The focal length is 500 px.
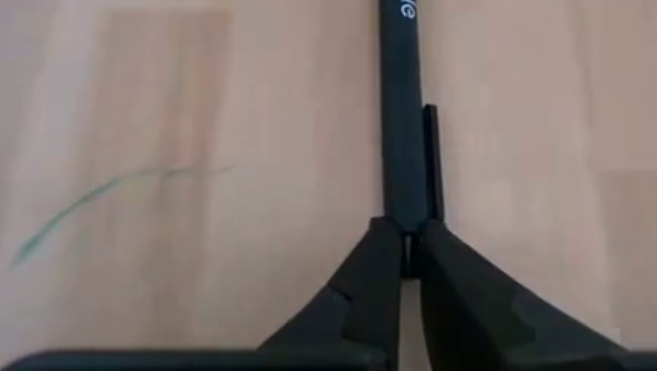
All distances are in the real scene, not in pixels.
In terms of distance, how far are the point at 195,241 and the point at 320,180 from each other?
0.104 ft

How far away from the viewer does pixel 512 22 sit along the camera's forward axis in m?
0.130

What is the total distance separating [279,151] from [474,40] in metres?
0.060

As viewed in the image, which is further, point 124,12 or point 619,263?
point 124,12

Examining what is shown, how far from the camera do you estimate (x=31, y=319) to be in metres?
0.113

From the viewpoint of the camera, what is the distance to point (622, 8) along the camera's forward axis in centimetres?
13.0

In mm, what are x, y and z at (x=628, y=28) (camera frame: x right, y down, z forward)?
(82, -43, 128)

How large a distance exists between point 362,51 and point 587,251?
0.243 feet

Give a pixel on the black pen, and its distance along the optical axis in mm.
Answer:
(400, 70), 119 mm

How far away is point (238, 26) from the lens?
13.3 cm

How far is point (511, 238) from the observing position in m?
0.113

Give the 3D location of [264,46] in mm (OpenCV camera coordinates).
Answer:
(-17, -37, 131)

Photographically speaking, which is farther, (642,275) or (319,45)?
(319,45)

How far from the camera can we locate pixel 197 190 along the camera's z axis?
0.394 ft

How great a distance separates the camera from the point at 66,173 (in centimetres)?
12.3

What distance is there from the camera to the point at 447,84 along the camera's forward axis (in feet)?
0.411

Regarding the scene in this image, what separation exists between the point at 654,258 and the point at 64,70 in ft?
0.499
